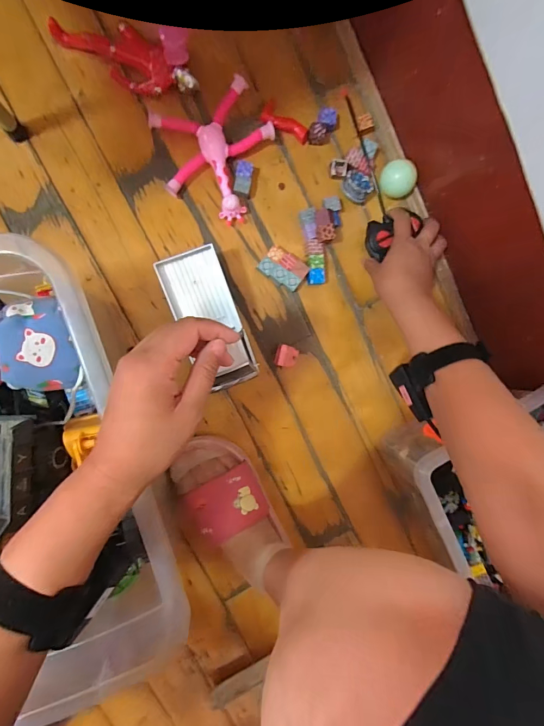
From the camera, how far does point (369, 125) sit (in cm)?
51.8

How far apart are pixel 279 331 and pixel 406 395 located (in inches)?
7.78

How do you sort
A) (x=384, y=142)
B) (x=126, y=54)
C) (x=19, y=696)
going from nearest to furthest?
(x=19, y=696)
(x=126, y=54)
(x=384, y=142)

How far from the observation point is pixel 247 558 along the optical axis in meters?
0.450

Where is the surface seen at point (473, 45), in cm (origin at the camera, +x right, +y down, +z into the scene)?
(20.4, -32.2, 37.2)

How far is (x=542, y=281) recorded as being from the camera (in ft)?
1.375

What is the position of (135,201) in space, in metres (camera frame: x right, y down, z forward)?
(-0.186, -0.220, 0.499)

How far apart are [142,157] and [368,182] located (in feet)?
1.028

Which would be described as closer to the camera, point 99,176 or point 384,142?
point 99,176

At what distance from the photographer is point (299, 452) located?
0.557m

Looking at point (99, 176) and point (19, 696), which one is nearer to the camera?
point (19, 696)

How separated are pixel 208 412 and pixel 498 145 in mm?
469

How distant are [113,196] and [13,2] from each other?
26.0cm

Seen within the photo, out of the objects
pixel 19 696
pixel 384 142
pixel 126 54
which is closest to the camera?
pixel 19 696

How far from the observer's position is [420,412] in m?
0.428

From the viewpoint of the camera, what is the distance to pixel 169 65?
46.3 cm

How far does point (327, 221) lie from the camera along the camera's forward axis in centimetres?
49.8

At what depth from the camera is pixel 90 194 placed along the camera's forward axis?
488 mm

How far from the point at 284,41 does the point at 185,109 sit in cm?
17.3

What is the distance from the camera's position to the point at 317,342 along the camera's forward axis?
54.7 cm

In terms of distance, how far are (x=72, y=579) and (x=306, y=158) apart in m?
0.555

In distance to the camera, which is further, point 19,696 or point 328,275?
point 328,275

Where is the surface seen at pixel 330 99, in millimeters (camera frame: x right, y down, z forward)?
(84, -376, 524)
